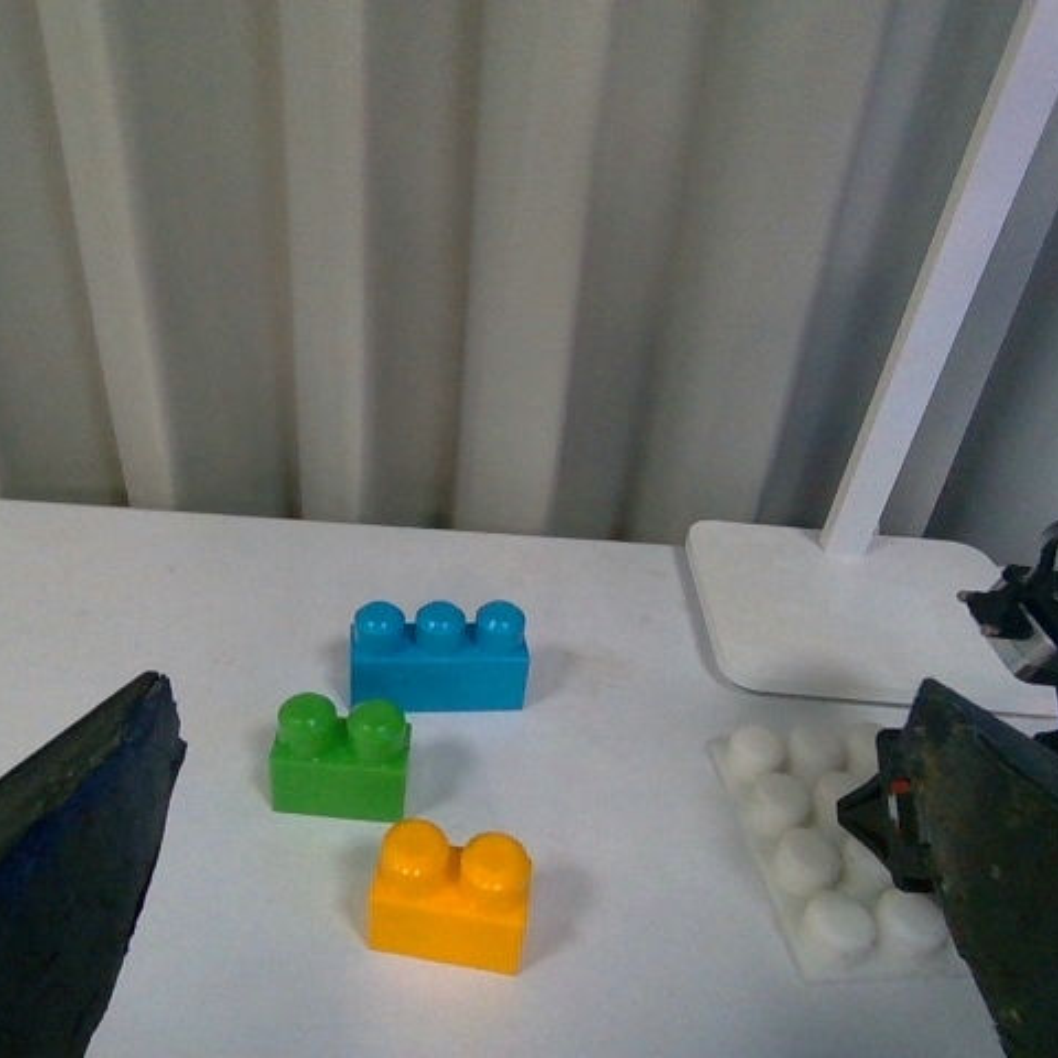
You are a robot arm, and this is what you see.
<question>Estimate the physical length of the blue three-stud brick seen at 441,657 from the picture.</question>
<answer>Probably 3.8 in.</answer>
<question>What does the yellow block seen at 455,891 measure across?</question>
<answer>The yellow block seen at 455,891: about 2.5 in.</answer>
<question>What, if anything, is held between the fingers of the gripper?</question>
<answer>Nothing</answer>
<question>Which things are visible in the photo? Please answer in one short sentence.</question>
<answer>Three toy bricks, a bumpy white pad, a white stand and dark gripper fingers are visible on and above a white table, before a ridged grey backdrop.</answer>
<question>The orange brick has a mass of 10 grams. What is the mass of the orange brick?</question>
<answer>10 grams</answer>
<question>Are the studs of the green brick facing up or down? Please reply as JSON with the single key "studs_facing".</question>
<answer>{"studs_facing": "up"}</answer>
